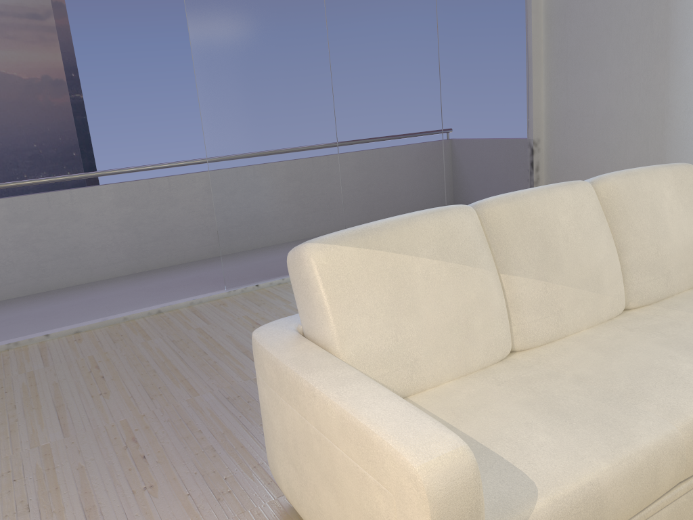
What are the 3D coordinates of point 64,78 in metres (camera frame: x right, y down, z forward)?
(-4.55, -2.92, 9.68)

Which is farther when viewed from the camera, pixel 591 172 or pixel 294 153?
pixel 591 172

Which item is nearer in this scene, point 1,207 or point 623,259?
point 623,259

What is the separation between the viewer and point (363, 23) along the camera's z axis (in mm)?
4370

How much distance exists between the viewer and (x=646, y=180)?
7.58ft

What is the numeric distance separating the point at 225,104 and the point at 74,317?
1694mm

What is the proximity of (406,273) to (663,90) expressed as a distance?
3707mm

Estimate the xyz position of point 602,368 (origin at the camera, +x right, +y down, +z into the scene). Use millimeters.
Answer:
(748, 317, 1752)

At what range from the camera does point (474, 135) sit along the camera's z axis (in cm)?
509

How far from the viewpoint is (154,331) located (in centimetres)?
358

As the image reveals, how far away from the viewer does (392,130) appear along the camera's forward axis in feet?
15.3

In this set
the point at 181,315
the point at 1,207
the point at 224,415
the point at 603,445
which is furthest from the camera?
the point at 1,207

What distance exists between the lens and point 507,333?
1.89 metres

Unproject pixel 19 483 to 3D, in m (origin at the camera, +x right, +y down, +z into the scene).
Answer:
(-1.16, 0.79, 2.13)

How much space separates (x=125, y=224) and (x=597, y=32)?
4.08 meters

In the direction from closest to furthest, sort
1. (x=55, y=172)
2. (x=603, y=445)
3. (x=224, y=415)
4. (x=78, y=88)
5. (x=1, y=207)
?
1. (x=603, y=445)
2. (x=224, y=415)
3. (x=1, y=207)
4. (x=55, y=172)
5. (x=78, y=88)

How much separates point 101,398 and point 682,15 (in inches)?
175

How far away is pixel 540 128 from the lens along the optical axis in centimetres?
543

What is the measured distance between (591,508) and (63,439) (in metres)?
2.01

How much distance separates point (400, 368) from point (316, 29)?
3.18 meters

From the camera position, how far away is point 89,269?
4722mm

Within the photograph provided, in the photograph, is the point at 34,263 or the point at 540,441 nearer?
the point at 540,441

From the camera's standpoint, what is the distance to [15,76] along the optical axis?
8.81 meters
